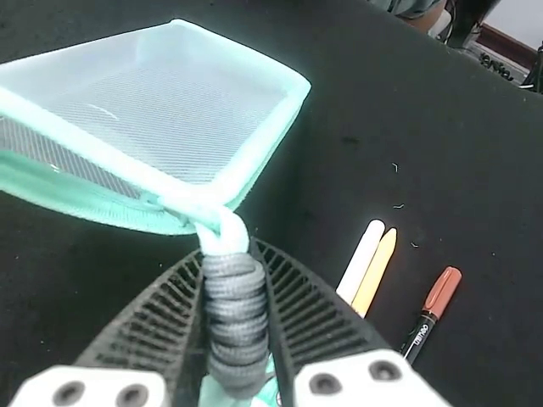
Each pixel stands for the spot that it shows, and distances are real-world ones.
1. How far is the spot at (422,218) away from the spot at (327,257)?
About 3.3 inches
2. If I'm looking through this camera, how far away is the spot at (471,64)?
About 14.2 inches
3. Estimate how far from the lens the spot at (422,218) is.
About 11.4 inches
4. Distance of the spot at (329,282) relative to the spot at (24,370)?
About 7.2 inches
